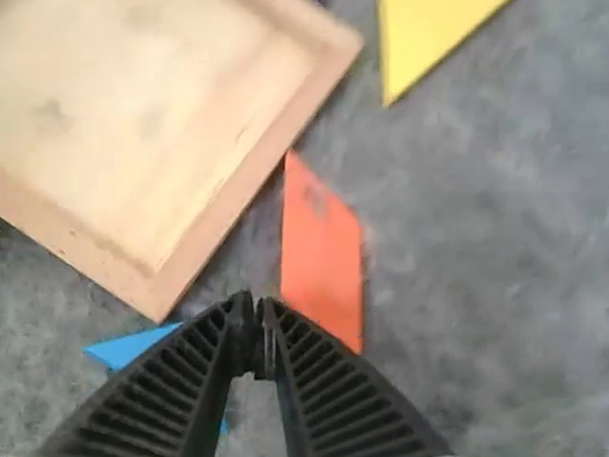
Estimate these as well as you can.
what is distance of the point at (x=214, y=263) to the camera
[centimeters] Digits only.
16.8
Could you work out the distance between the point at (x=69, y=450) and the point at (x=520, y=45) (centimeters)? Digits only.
21.3
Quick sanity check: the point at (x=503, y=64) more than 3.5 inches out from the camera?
Yes.
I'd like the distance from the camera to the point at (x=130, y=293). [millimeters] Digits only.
152
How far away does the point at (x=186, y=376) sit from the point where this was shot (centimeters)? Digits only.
10.2
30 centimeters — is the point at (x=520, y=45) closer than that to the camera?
Yes.
